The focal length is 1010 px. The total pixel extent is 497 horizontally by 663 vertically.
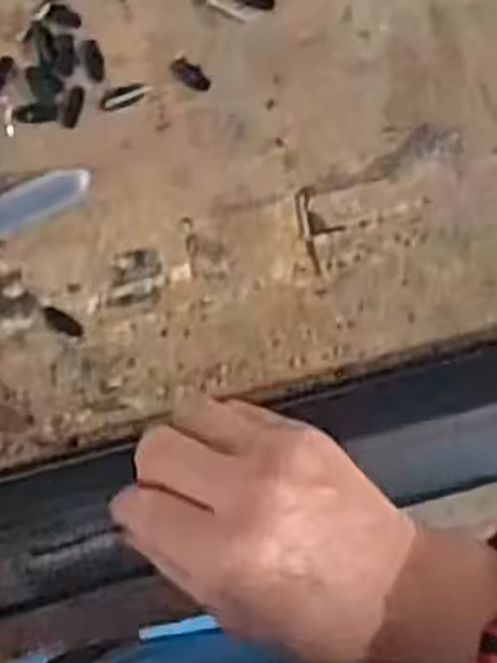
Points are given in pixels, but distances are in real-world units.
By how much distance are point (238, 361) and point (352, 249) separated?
0.280ft

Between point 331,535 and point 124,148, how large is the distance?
0.758 ft

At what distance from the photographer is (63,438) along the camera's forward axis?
0.515 metres

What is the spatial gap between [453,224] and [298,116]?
10.0 cm

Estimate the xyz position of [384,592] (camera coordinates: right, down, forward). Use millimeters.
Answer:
(49, 96, 393)

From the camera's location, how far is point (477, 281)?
1.815 feet

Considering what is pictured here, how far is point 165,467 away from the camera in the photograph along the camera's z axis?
0.402 metres

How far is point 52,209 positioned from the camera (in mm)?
500

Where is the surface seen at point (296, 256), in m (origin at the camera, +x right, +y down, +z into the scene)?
(0.024, -0.040, 0.537)

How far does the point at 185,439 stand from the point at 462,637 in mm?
121

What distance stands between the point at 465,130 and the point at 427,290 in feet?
0.289

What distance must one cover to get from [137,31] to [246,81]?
0.063 metres

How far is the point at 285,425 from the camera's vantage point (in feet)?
1.353

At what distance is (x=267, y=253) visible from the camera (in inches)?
21.02

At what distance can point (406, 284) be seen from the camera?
54.7 cm

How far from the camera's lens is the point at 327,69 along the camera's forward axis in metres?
0.537

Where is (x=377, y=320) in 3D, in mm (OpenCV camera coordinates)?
(66, -6, 546)

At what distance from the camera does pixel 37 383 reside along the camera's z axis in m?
0.509
